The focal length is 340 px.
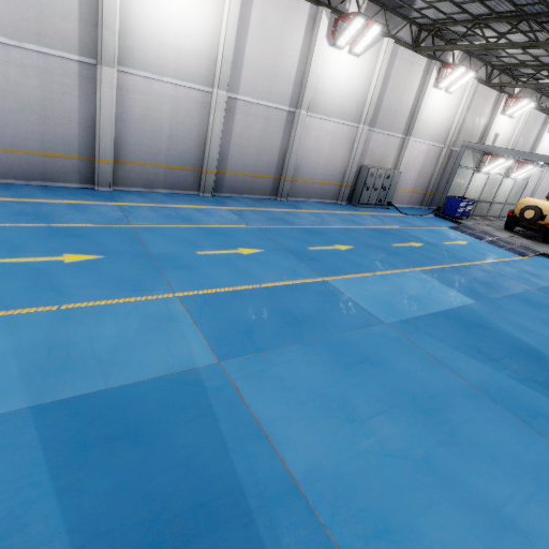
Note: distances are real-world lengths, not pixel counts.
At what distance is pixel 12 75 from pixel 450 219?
2160 centimetres

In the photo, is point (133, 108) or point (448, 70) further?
point (448, 70)

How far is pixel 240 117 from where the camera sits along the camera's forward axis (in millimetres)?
13603

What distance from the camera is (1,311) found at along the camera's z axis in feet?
17.2

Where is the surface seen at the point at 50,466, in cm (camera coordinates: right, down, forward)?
(-223, 190, 345)

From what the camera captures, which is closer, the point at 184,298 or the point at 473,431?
the point at 473,431

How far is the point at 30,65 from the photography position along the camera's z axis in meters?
9.42

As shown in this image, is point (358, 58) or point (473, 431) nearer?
point (473, 431)

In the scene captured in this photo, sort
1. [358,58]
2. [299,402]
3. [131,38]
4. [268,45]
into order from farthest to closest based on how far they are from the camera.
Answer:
[358,58] → [268,45] → [131,38] → [299,402]

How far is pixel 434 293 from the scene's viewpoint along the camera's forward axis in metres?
9.86

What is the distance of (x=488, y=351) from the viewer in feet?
24.8

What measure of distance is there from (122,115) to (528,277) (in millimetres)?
15947

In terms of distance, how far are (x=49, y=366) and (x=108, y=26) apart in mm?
10418

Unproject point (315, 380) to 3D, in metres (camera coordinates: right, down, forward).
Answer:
(0.63, 1.63, 5.49)

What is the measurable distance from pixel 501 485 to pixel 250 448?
125 inches

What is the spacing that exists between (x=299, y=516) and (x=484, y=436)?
3.20 m

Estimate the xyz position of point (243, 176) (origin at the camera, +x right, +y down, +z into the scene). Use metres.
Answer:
(-1.38, -4.39, 14.96)

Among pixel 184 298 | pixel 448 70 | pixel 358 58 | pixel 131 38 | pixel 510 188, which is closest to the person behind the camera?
pixel 184 298

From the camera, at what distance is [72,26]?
9491mm

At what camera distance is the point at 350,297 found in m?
8.42

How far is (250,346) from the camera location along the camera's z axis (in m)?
5.86

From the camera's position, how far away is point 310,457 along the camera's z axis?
4.25 meters

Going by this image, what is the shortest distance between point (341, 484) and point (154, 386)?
257 cm
